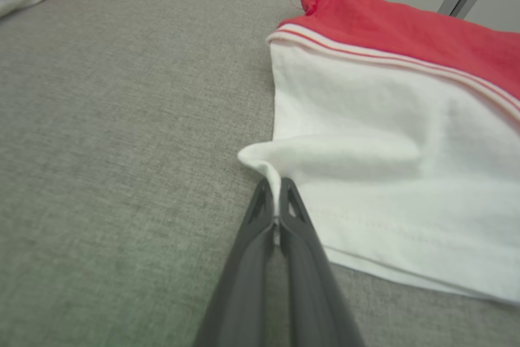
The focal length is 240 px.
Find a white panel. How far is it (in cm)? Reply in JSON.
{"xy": [412, 196], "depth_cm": 10.3}
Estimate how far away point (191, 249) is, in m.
0.086
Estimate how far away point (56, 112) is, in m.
0.107
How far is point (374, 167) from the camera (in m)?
0.104
